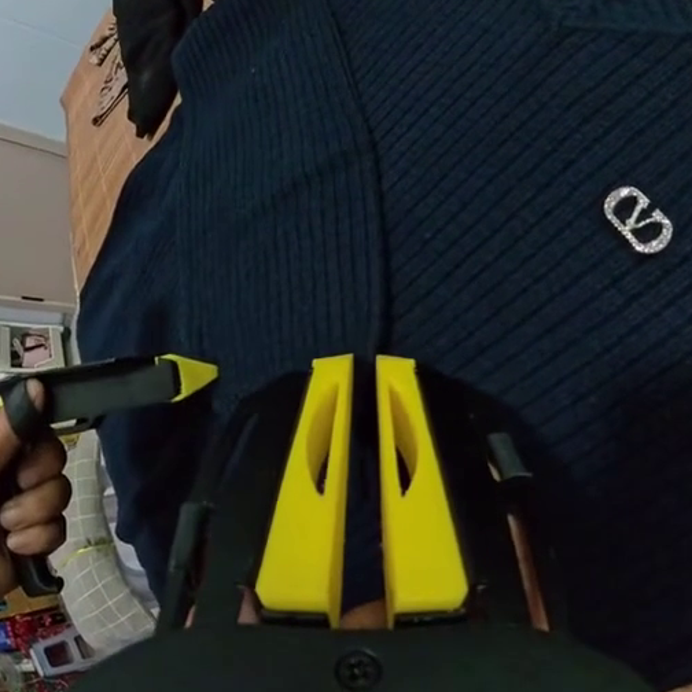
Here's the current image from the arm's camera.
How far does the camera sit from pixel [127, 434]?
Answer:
Roughly 34.5 centimeters.
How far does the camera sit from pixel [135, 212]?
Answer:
Roughly 39.8 centimeters.
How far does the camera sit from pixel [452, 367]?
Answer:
Roughly 19.0 centimeters.
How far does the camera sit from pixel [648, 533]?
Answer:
Roughly 12.9 centimeters.
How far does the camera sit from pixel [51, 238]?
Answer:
Roughly 202.9 centimeters.
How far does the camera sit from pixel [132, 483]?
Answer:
Roughly 33.6 centimeters.
